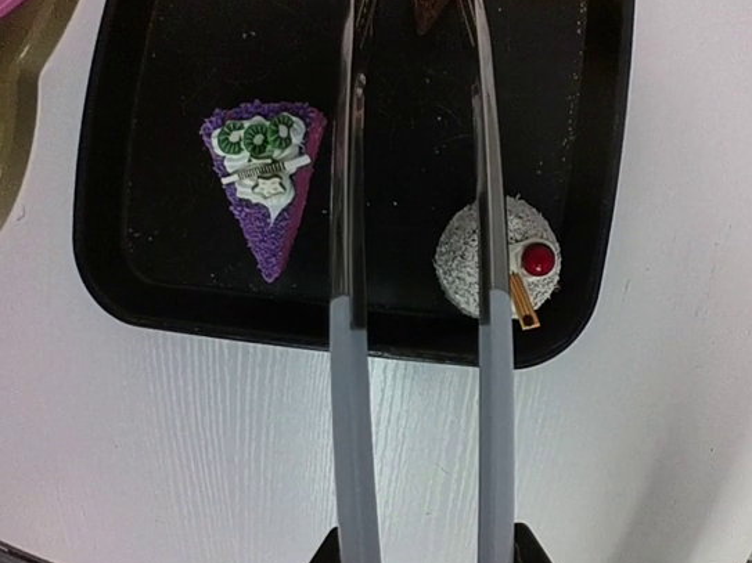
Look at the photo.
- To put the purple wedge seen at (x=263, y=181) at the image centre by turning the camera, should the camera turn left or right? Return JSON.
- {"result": "left"}
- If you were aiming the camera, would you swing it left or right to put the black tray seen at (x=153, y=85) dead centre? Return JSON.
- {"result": "left"}
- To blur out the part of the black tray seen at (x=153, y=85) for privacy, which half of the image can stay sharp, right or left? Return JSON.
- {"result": "right"}
